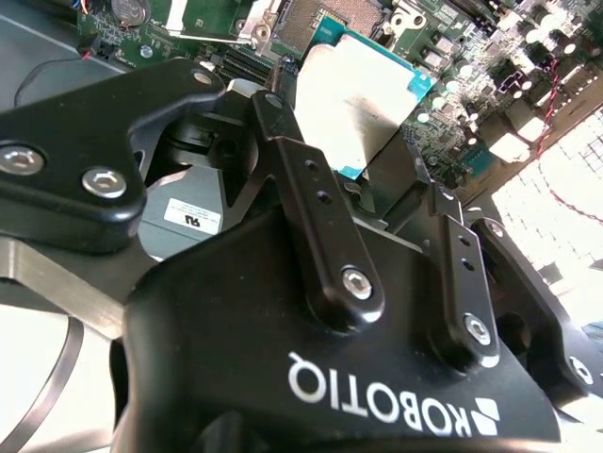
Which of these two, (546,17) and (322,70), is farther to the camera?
(546,17)

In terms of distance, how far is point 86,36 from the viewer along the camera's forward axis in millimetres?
243

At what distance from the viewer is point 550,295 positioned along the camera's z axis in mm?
96

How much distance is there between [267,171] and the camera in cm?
8.5

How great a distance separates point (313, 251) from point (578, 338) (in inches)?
2.82

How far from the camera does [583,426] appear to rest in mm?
80

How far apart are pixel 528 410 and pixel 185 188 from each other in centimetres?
19.7

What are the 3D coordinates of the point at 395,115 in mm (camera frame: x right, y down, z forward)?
(33, -39, 132)

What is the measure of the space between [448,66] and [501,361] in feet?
0.748

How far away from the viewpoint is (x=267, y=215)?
7.4 centimetres

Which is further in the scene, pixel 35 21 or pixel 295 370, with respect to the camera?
pixel 35 21

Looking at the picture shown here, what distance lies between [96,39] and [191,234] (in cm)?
15.1

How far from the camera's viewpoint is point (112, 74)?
9.82 inches

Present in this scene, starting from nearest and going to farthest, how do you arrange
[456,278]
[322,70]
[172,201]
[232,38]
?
1. [456,278]
2. [322,70]
3. [172,201]
4. [232,38]

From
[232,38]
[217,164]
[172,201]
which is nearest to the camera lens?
[217,164]

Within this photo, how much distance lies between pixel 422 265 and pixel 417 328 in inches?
0.76

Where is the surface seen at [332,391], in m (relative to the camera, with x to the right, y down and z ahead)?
(0.004, 0.023, 0.053)

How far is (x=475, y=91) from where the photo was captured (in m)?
0.260

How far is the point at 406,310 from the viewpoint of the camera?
71mm

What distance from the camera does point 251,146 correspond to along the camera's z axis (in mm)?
100

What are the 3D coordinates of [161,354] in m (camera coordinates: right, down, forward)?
(-0.018, 0.017, 0.048)

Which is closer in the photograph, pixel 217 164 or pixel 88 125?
pixel 88 125

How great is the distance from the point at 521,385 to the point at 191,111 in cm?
9.2
